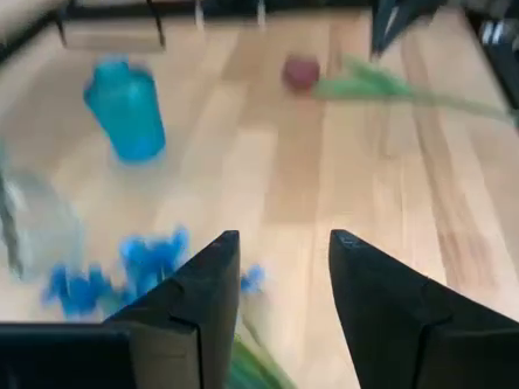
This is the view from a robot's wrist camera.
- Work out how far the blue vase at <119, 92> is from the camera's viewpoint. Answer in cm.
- Maybe 35.3 centimeters.
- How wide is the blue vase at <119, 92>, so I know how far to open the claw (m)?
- Around 0.063 meters, I'd say.
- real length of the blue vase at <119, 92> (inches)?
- It comes to about 4.1 inches.
